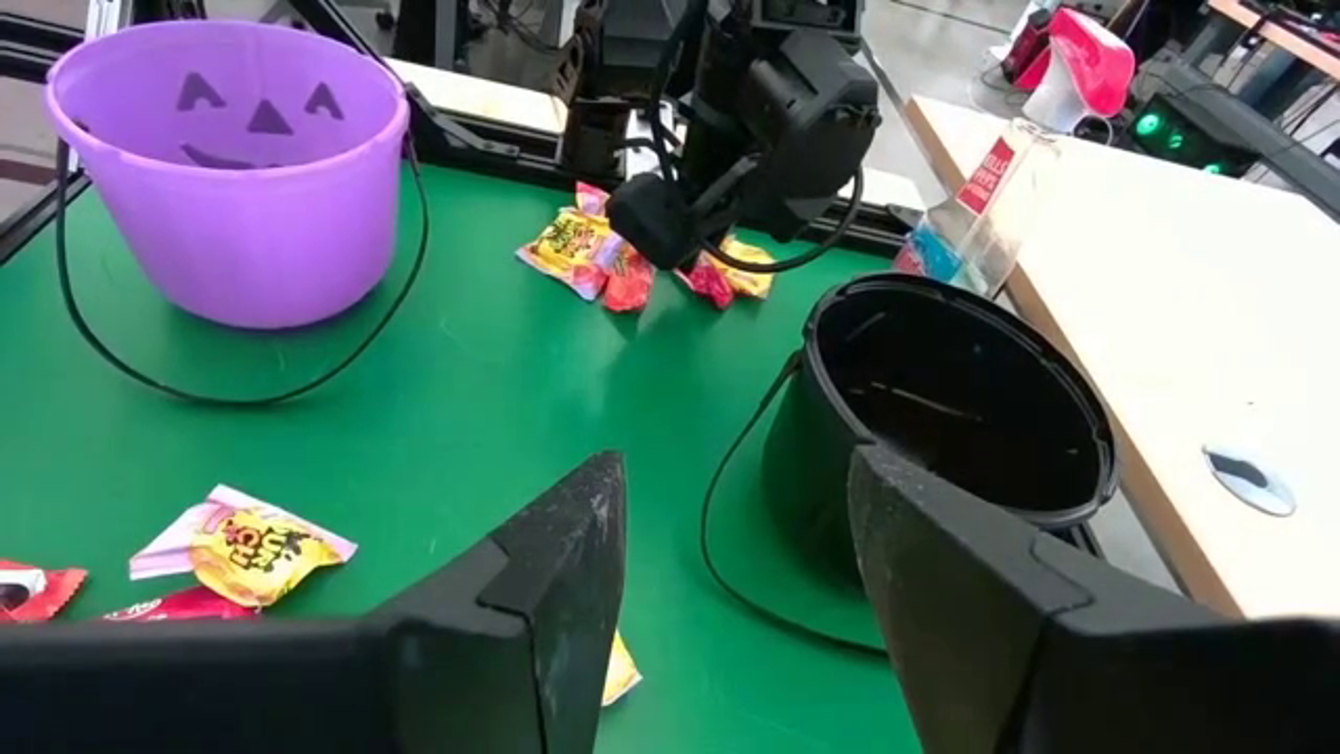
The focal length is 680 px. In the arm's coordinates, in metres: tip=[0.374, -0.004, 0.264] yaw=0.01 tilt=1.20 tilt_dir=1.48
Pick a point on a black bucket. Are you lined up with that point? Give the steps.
Black bucket: at (932, 378)
Spot straight below the gripper: below the picture
Offset right in the picture ≈ 0.219 m
Offset up in the picture ≈ 0.269 m
Picture right, in the arm's axes = (cos(yaw), sin(yaw)) = (cos(0.01), sin(0.01)) = (1.000, 0.010)
Picture up, in the arm's axes = (-sin(yaw), cos(yaw)) = (-0.010, 1.000)
Move = offset right * picture right + offset up * picture up = 0.219 * (1.000, 0.010) + 0.269 * (-0.010, 1.000) = (0.216, 0.271) m
Target = tip + move = (0.374, -0.004) + (0.216, 0.271) = (0.590, 0.267) m
Distance to move = sqrt(0.216^2 + 0.271^2) = 0.347 m
Lined up (within 0.02 m)? 0.347 >= 0.02, so no
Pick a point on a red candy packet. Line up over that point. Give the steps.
Red candy packet: at (38, 589)
Spot straight below the gripper: below the picture
Offset right in the picture ≈ -0.229 m
Offset up in the picture ≈ 0.083 m
Picture right, in the arm's axes = (cos(yaw), sin(yaw)) = (cos(0.01), sin(0.01)) = (1.000, 0.010)
Picture up, in the arm's axes = (-sin(yaw), cos(yaw)) = (-0.010, 1.000)
Move = offset right * picture right + offset up * picture up = -0.229 * (1.000, 0.010) + 0.083 * (-0.010, 1.000) = (-0.230, 0.081) m
Target = tip + move = (0.374, -0.004) + (-0.230, 0.081) = (0.144, 0.077) m
Distance to move = sqrt((-0.230)^2 + 0.081^2) = 0.244 m
Lined up already (within 0.02 m)? 0.244 >= 0.02, so no
